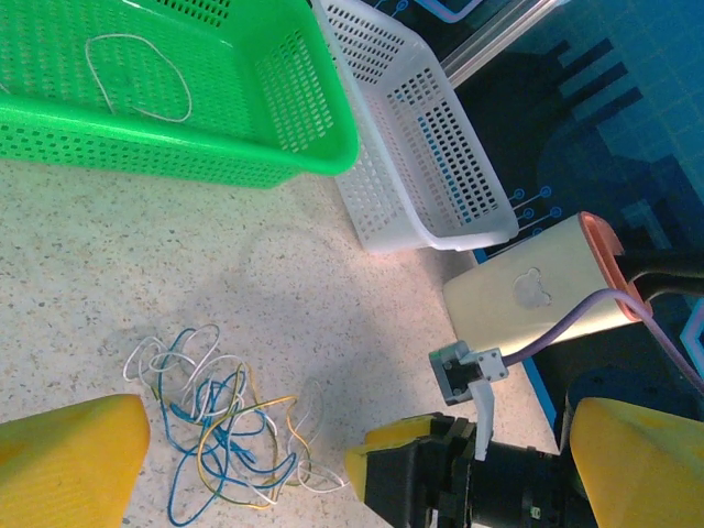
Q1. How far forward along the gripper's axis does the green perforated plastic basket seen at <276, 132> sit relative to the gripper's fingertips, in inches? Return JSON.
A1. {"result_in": 16.4}

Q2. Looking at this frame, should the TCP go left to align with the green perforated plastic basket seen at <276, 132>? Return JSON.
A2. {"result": true}

